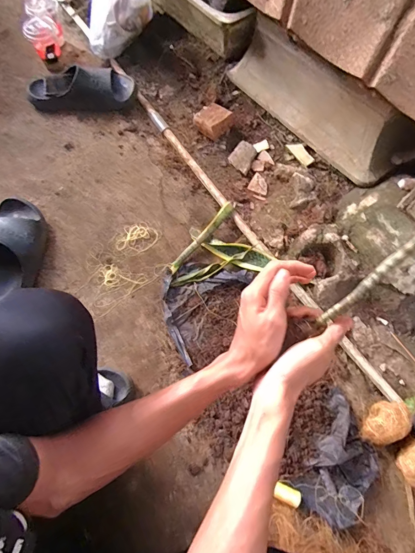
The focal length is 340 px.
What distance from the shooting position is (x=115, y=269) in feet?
2.646

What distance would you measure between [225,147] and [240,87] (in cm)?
20.4

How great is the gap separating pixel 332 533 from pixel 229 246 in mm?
603

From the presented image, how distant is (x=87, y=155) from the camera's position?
94.5cm

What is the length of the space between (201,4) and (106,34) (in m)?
0.311

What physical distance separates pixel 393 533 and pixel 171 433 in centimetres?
54.8

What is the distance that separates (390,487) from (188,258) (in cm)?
62.8

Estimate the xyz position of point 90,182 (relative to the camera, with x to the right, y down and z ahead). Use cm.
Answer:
(-32.3, -26.1, 93.2)

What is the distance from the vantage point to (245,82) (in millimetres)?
1002

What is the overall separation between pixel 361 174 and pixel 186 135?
0.486 meters

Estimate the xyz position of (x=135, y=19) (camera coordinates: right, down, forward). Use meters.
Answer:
(-0.218, -0.775, 1.013)

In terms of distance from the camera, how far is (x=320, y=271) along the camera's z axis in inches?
31.13

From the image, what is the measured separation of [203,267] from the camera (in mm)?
807

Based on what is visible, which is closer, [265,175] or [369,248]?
[369,248]

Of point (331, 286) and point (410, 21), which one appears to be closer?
point (410, 21)

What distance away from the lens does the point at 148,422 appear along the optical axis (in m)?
0.364

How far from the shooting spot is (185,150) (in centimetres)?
94.4

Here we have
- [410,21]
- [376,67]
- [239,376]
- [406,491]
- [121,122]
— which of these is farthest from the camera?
[121,122]

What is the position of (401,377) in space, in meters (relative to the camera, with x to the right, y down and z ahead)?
(0.420, 0.219, 0.731)

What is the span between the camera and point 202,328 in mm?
754

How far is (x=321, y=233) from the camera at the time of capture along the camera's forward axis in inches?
31.43

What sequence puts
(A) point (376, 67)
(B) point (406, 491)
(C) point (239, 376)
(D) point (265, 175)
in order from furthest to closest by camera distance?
(D) point (265, 175), (B) point (406, 491), (A) point (376, 67), (C) point (239, 376)

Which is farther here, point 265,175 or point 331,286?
point 265,175
